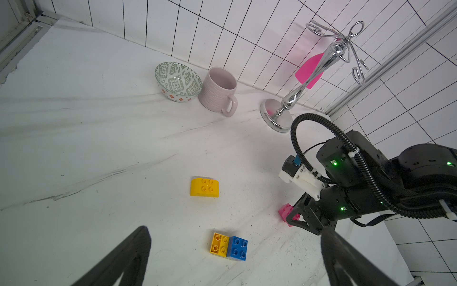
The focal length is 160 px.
1. Estimate the offset from the camera to the lilac mug in centimetres, expressed along x right, y down, z forward.
(-5.4, -12.4, 44.4)
